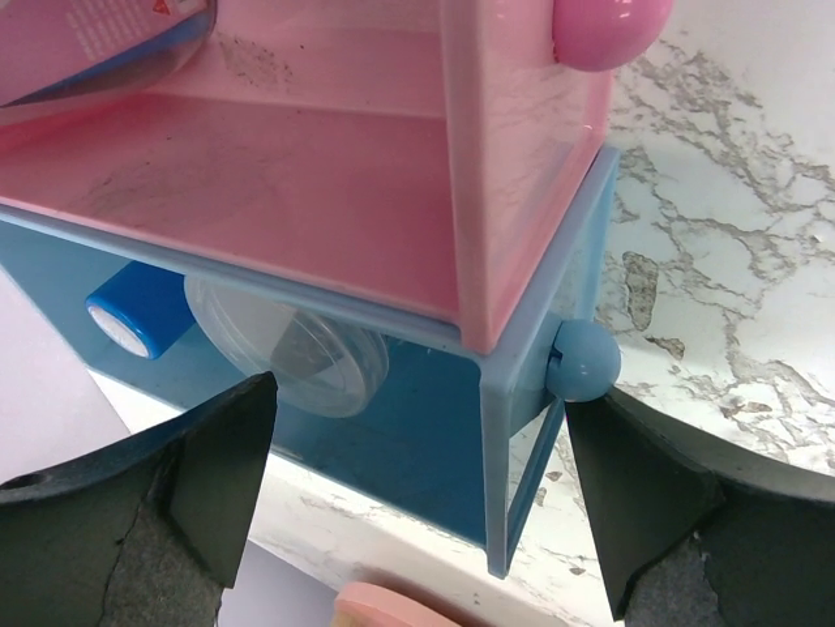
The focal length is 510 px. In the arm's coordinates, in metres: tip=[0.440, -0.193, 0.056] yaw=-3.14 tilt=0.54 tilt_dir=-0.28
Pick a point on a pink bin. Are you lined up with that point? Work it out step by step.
Pink bin: pixel (392, 196)
Where the gripper would land: (476, 304)
Error right in the image ≈ -0.002 m
Error up in the image ≈ 0.062 m
Image right, in the arm's axes = (cos(yaw), sin(yaw)) = (cos(-3.14), sin(-3.14)) = (-1.000, -0.002)
Image up, in the arm's axes = (-sin(yaw), cos(yaw)) = (0.002, -1.000)
Move = error right * image right + error up * image up = -0.002 * (-1.000, -0.002) + 0.062 * (0.002, -1.000) = (0.002, -0.062) m
Target = tip + move = (0.440, -0.193) + (0.002, -0.062) = (0.442, -0.255) m
Length of the move = sqrt(0.002^2 + (-0.062)^2) = 0.062 m
Lined up (within 0.02 m)? 0.062 >= 0.02, so no
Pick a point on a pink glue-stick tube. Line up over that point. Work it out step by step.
Pink glue-stick tube: pixel (105, 39)
Where the gripper would land: (476, 304)
Error right in the image ≈ -0.081 m
Error up in the image ≈ 0.082 m
Image right, in the arm's axes = (cos(yaw), sin(yaw)) = (cos(-3.14), sin(-3.14)) = (-1.000, -0.002)
Image up, in the arm's axes = (-sin(yaw), cos(yaw)) = (0.002, -1.000)
Move = error right * image right + error up * image up = -0.081 * (-1.000, -0.002) + 0.082 * (0.002, -1.000) = (0.081, -0.082) m
Target = tip + move = (0.440, -0.193) + (0.081, -0.082) = (0.521, -0.275) m
Length of the move = sqrt(0.081^2 + (-0.082)^2) = 0.115 m
Lined up before moving (within 0.02 m)? 0.115 >= 0.02, so no
